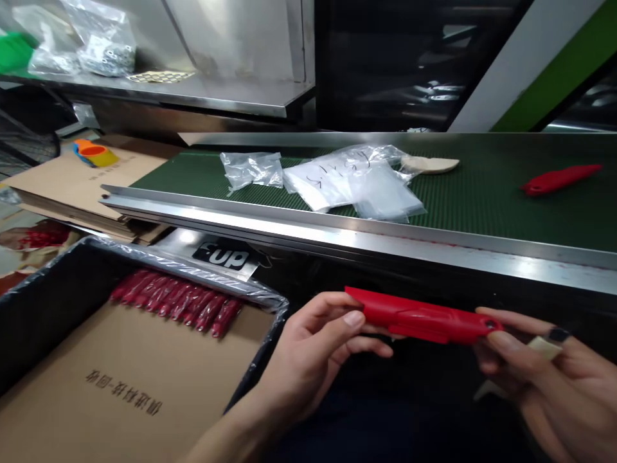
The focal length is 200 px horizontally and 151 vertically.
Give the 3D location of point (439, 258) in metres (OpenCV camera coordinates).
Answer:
(0.171, 0.046, 0.262)

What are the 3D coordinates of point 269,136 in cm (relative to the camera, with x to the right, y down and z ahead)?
(-11.2, -36.5, 59.7)

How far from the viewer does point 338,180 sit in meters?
0.387

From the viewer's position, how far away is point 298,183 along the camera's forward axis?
1.332ft

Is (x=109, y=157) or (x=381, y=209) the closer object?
(x=381, y=209)

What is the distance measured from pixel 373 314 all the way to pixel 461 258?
17.4cm

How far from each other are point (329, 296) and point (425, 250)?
0.167 m

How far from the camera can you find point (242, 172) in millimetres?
375

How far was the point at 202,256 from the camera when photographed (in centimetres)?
60.9

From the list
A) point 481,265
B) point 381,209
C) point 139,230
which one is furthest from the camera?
point 139,230

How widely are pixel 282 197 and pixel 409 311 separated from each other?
0.324m

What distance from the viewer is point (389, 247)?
0.936 feet

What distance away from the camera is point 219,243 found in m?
0.634

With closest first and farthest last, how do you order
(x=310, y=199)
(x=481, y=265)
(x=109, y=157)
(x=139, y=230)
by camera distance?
1. (x=481, y=265)
2. (x=310, y=199)
3. (x=139, y=230)
4. (x=109, y=157)

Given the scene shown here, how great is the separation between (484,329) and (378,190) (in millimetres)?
282

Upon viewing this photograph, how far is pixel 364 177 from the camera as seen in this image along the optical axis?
378 millimetres

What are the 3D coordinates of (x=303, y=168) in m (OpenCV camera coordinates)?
(-0.011, -0.176, 0.434)

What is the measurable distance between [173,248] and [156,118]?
629 millimetres

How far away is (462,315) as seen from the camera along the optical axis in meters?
0.164

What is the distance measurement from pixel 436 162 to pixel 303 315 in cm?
40.1

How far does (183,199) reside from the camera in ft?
1.439

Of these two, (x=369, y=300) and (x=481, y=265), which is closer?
(x=369, y=300)

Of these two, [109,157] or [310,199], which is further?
[109,157]
